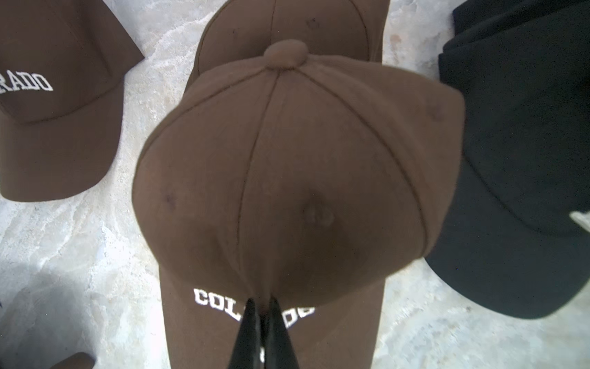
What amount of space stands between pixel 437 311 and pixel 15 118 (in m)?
0.47

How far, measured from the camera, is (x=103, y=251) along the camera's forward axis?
0.25 meters

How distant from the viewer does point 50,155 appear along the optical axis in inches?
8.54

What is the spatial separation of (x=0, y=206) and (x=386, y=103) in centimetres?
43.3

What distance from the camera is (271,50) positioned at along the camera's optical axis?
0.08m

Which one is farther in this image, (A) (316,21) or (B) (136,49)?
(B) (136,49)

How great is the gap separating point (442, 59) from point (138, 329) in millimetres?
404

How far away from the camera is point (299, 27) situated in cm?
15.2

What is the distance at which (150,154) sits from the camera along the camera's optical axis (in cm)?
8.2

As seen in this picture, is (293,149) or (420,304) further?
(420,304)

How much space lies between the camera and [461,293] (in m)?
0.24

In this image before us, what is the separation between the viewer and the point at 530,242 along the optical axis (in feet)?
0.76

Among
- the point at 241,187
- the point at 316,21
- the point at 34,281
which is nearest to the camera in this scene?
the point at 241,187

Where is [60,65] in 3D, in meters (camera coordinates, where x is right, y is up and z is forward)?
(-0.227, 0.108, 0.195)

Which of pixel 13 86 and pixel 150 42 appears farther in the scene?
pixel 150 42

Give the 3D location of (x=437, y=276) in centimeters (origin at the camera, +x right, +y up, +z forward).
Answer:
(14.5, -8.9, 26.1)

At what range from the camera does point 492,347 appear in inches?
10.37

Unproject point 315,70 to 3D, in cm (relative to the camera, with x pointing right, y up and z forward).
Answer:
(0.6, 3.7, 8.0)

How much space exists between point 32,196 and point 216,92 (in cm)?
28.6

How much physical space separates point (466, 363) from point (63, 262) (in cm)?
45.8

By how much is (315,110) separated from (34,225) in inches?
14.73

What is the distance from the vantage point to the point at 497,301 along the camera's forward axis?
243mm

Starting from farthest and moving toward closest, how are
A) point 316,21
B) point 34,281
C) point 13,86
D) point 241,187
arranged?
point 34,281 → point 13,86 → point 316,21 → point 241,187
